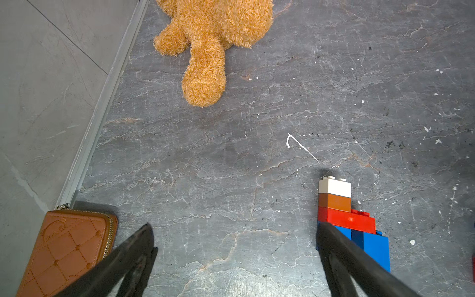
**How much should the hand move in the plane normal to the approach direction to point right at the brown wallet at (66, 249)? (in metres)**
left 0.235; down 0.139

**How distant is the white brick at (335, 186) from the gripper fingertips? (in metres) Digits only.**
0.202

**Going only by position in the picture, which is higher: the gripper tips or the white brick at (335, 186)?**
the white brick at (335, 186)

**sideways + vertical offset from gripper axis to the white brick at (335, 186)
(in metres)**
right 0.142; down 0.073

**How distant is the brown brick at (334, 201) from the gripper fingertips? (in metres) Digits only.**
0.197

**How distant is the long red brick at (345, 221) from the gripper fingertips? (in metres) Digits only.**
0.203

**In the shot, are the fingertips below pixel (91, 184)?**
yes

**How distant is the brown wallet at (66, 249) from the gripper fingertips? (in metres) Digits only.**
0.285

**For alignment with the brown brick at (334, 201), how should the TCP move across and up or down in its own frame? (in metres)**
right 0.137; down 0.087

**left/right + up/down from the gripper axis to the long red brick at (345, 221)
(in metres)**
right 0.148; down 0.104

